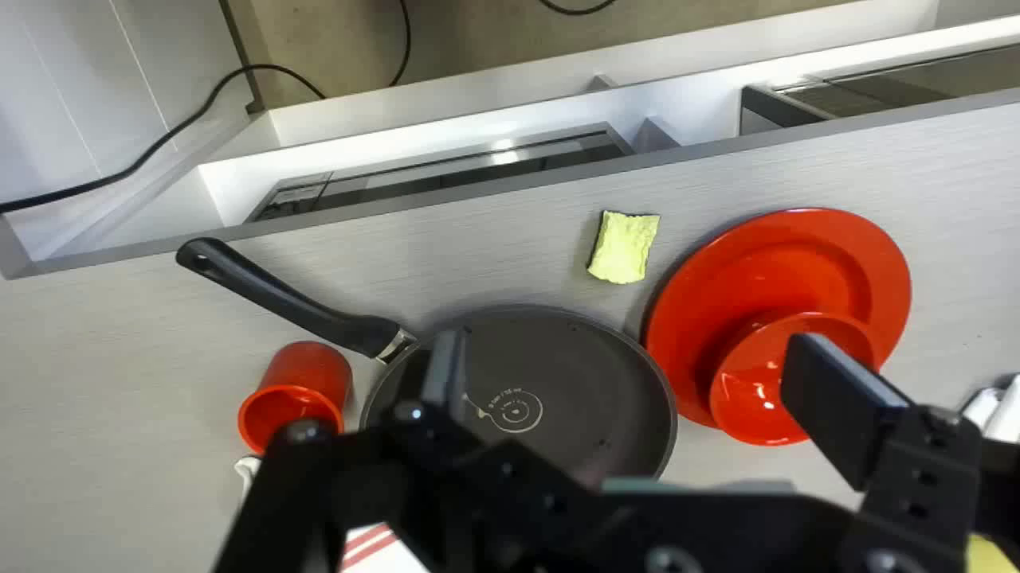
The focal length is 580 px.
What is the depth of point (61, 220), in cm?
65.7
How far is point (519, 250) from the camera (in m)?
0.536
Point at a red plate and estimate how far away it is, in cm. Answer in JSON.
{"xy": [809, 259], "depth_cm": 54.5}
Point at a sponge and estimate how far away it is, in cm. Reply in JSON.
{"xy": [628, 231], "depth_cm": 52.2}
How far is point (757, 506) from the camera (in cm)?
9.4
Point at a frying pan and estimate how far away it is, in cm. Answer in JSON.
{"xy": [568, 392], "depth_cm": 61.9}
